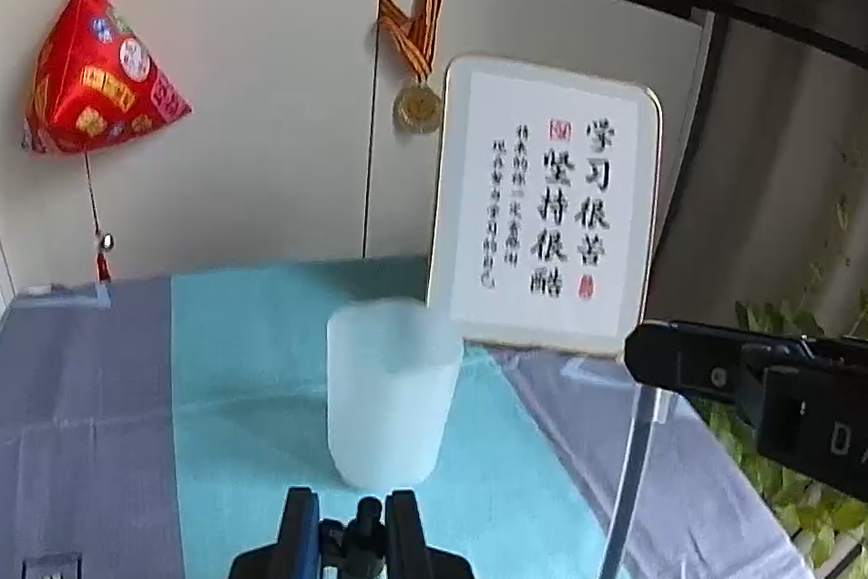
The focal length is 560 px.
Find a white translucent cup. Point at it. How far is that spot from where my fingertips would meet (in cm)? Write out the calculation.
Where the fingertips would meet: pixel (357, 511), depth: about 13.1 cm
White translucent cup: pixel (393, 447), depth: about 31.2 cm
Ahead = object depth - fingertip depth = 31.2 - 13.1 = 18.1 cm
Right of the fingertips: about 1.9 cm
Down from the fingertips: about 1.1 cm
Straight-line distance = sqrt(ahead^2 + right^2 + down^2) = sqrt(18.1^2 + 1.9^2 + 1.1^2) = 18.2 cm
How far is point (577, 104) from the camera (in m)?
0.40
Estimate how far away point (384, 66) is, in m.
0.61
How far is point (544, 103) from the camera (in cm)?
40.1
